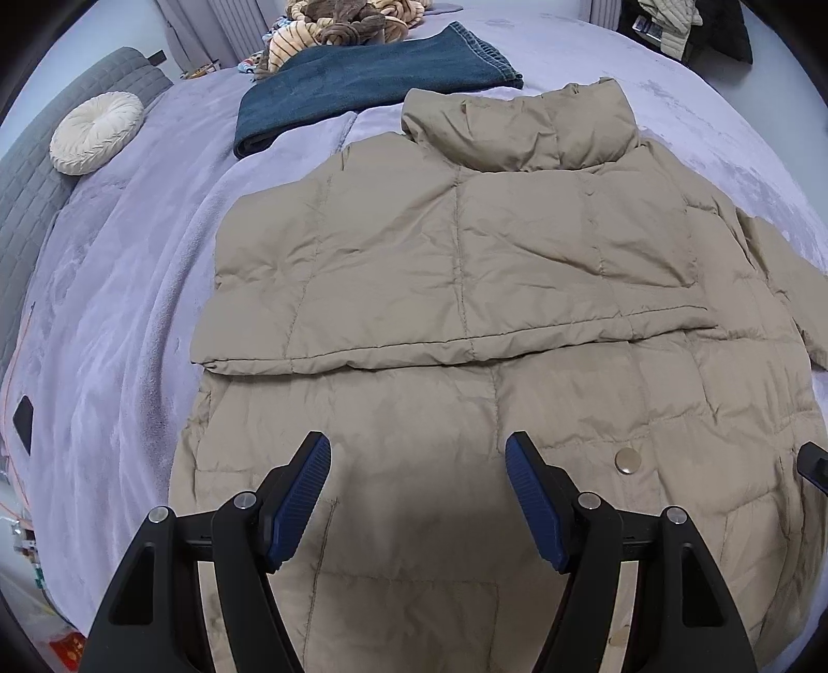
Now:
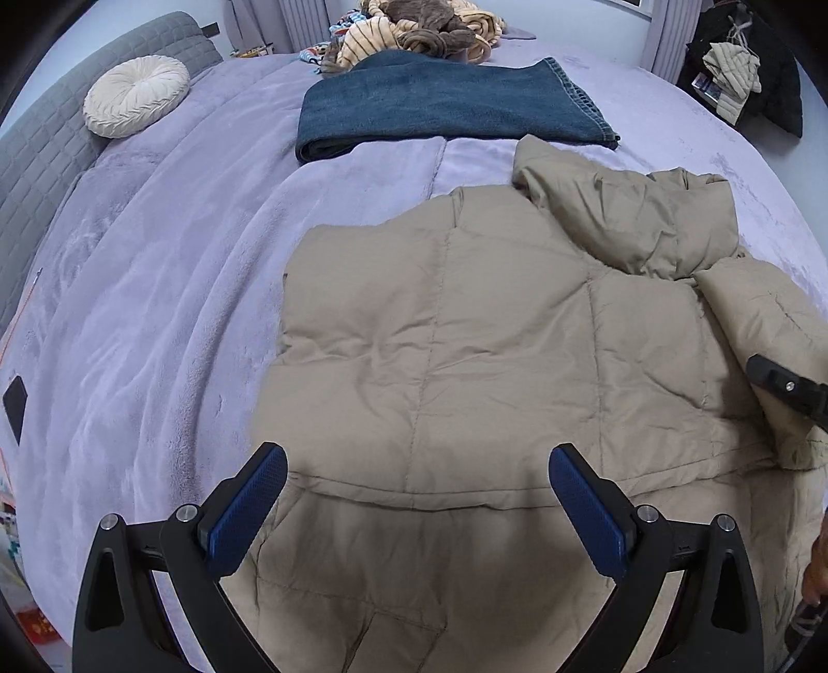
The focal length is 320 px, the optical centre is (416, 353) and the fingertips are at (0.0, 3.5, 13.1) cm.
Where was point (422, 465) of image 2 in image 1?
[298, 337]
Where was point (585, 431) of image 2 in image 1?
[442, 293]
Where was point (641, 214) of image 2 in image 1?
[514, 123]
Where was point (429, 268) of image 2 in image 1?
[314, 204]
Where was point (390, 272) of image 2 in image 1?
[286, 213]
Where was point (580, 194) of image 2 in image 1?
[447, 120]
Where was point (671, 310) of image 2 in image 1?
[548, 191]
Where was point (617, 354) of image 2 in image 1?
[477, 231]
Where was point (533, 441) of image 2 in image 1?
[387, 304]
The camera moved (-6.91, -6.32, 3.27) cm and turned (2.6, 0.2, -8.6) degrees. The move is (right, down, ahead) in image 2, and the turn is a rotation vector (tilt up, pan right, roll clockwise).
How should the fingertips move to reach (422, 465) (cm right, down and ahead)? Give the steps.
Match in image 1: (298, 337)
Lens distortion: small
Without the rotation = (298, 337) rotated by (-2.6, -0.2, 8.6) degrees = (300, 334)
Shift in y = 334 - 465 = -131 px
Pixels from centre = 334 - 353 = -19 px
Depth = (focal length · move down - pixels from centre · move ahead) / shift = (320 · (-6.32) - (-19) · 3.27) / (-131) = (-2022.4 - (-62.13)) / (-131) = -1960.27 / (-131) = 15.0 cm
Right of the camera ≈ 0.3 cm
Down from the camera ≈ 5.5 cm
Offset = (right, down, depth) - fingertips = (0.3, 5.5, 15.0) - (0.0, 3.5, 13.1) = (0.3, 2.0, 1.9) cm
Between the fingers? no
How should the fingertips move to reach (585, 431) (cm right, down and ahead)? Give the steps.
Match in image 1: (442, 293)
Lens distortion: too large to triangulate
Depth by eye ≈ 14.6 cm
Right of the camera ≈ 8.7 cm
Down from the camera ≈ 4.0 cm
Offset = (right, down, depth) - fingertips = (8.7, 4.0, 14.6) - (0.0, 3.5, 13.1) = (8.7, 0.5, 1.5) cm
Between the fingers? no
